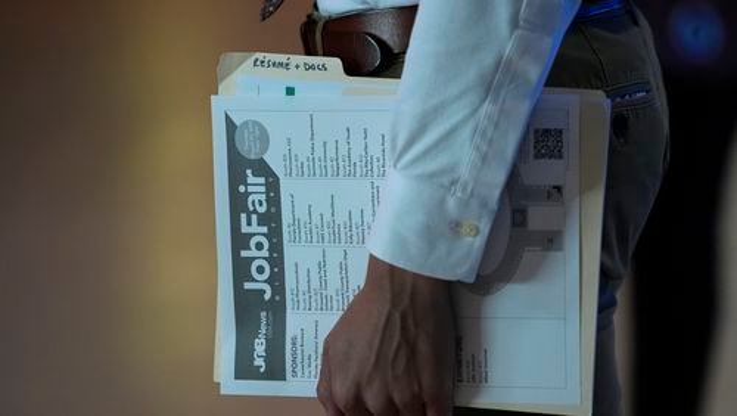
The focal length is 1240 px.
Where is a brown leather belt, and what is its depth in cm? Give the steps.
Pixel: (361, 37)
Opposite edges: (302, 44), (410, 33)
Size in the image = √((410 - 302)² + (44 - 33)²) = 109 px
Real size ≈ 8.1 cm
Distance = focal length × real size / size in the image = 1240 × 8.1 / 109 = 92.1 cm
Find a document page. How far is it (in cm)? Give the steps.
Pixel: (327, 230)
Opposite edges: (215, 207), (578, 289)
Size in the image = √((578 - 215)² + (289 - 207)²) = 372 px
Real size ≈ 27.8 cm
Distance = focal length × real size / size in the image = 1240 × 27.8 / 372 = 92.7 cm
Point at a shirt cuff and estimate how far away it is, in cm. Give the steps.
Pixel: (429, 229)
Opposite edges: (378, 211), (484, 248)
Size in the image = √((484 - 378)² + (248 - 211)²) = 112 px
Real size ≈ 7.5 cm
Distance = focal length × real size / size in the image = 1240 × 7.5 / 112 = 83.0 cm
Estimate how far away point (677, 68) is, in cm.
121.0
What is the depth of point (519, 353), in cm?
89.5
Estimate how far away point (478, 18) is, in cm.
80.5
